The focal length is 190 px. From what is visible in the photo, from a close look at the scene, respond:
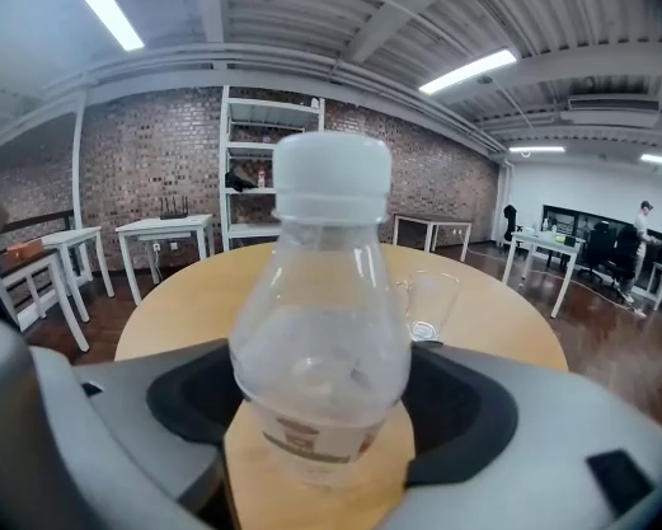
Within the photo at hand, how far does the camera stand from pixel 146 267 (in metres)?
1.965

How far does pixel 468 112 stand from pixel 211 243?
504.4cm

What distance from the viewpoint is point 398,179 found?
2949 mm

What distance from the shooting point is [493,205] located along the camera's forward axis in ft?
14.467

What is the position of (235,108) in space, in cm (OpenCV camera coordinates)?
(-92.9, -151.2, 138.9)

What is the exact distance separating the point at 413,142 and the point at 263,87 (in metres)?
2.560

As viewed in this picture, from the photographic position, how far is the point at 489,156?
12.183ft

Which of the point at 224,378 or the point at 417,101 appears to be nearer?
the point at 224,378

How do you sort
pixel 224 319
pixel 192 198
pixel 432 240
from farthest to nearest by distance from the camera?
pixel 432 240
pixel 192 198
pixel 224 319

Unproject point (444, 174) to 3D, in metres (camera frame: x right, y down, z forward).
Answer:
(2.317, -1.786, 3.322)

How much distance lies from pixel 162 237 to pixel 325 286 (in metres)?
1.944

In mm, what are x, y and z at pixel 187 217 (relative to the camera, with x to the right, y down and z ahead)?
(-1485, -463, 1651)

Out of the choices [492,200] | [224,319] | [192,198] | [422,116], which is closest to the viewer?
[224,319]

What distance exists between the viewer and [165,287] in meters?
0.392

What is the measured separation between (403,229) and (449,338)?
3.338 meters

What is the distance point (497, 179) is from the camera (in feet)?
13.815

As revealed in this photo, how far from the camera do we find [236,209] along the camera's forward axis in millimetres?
2201

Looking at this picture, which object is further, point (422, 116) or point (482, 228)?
point (482, 228)

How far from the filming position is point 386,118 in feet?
8.247

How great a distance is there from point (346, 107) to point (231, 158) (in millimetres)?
1773

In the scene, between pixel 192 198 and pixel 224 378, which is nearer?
pixel 224 378

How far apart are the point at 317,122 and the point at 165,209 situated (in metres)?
2.168

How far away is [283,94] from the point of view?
6.187 feet
